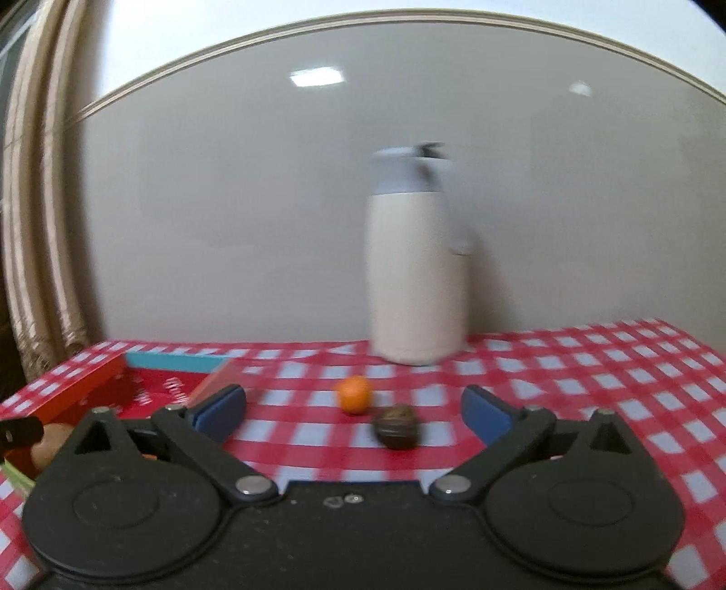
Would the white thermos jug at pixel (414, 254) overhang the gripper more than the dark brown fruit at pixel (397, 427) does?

yes

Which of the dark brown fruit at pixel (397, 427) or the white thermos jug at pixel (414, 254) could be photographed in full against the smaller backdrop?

the dark brown fruit

